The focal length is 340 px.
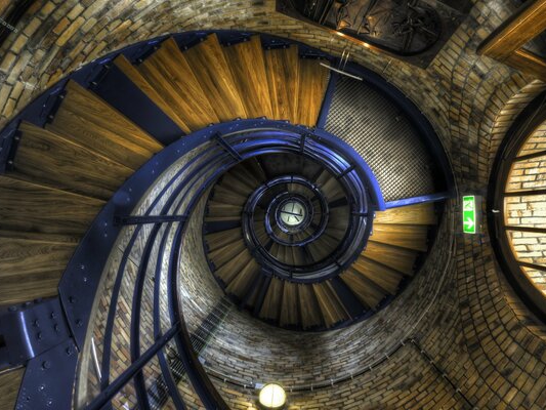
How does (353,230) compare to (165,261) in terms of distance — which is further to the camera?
(353,230)

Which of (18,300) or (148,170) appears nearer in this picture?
(18,300)

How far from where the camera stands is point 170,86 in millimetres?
3228

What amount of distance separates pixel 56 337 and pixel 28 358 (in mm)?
184

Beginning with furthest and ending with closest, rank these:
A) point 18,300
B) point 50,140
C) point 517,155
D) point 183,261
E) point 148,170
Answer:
point 183,261 > point 517,155 > point 148,170 > point 50,140 > point 18,300

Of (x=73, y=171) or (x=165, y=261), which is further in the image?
(x=165, y=261)

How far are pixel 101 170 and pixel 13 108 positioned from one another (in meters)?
0.59

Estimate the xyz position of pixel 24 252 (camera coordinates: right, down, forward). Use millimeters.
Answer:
(-1216, 233, 1697)

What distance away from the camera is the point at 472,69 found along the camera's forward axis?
3364mm

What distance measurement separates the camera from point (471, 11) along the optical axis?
2960 mm

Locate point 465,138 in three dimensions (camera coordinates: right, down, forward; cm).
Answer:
(233, -80, 401)

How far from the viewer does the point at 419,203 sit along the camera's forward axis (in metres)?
5.02

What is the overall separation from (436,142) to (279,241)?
452cm

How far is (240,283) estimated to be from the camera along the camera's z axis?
7.23 m

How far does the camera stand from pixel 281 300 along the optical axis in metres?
7.02

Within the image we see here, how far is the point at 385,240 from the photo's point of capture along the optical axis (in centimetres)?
581

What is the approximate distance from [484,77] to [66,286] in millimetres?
3936

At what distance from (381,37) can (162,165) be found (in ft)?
8.45

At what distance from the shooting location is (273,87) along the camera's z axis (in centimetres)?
426

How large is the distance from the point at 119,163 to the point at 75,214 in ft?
1.75

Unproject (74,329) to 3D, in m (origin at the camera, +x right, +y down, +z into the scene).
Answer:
(-1.03, 0.65, 1.79)

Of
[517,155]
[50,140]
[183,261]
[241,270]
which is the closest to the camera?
[50,140]

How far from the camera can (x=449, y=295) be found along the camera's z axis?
172 inches
